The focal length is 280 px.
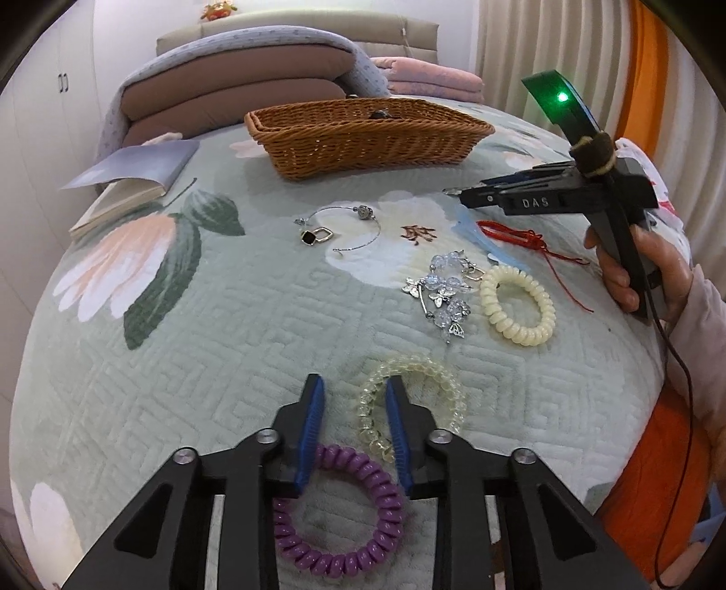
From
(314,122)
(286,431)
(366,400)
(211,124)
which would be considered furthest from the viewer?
(211,124)

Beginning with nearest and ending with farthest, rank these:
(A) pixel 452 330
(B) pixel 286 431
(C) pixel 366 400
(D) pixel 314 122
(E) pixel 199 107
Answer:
(B) pixel 286 431
(C) pixel 366 400
(A) pixel 452 330
(D) pixel 314 122
(E) pixel 199 107

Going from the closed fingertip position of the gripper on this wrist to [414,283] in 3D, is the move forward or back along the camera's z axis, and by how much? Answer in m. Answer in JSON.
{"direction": "forward", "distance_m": 0.032}

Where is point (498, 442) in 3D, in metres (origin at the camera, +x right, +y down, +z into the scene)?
(0.063, 0.059, 0.104)

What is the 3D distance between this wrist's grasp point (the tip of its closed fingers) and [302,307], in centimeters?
5.1

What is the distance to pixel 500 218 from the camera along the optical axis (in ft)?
0.73

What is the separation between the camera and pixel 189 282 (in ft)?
0.54

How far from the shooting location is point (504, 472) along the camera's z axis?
2.49 inches

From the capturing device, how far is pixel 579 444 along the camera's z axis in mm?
97

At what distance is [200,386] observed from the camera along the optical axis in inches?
4.60

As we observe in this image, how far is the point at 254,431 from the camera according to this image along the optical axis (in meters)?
0.10

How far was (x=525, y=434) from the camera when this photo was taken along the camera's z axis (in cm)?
10.5

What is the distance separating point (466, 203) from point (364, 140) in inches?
4.51

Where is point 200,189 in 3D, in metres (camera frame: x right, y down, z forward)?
(-0.178, -0.137, 0.261)

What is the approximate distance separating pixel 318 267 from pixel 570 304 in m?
0.18

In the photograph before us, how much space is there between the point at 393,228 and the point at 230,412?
16.3 cm

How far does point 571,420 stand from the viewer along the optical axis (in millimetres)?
106

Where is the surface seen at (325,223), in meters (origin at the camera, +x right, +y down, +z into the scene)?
(-0.024, -0.066, 0.204)

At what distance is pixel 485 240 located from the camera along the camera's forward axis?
0.648ft

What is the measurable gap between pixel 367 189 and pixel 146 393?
0.781ft

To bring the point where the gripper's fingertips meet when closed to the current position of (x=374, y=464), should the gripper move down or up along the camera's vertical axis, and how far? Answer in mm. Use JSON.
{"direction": "down", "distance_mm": 23}

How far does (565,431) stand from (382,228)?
17.9 centimetres

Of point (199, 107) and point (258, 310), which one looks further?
point (199, 107)

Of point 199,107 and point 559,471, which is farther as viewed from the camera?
point 199,107

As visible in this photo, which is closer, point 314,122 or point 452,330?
point 452,330

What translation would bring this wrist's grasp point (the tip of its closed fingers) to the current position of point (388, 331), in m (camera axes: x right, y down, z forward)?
(0.016, -0.024, 0.011)

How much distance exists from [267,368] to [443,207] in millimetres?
198
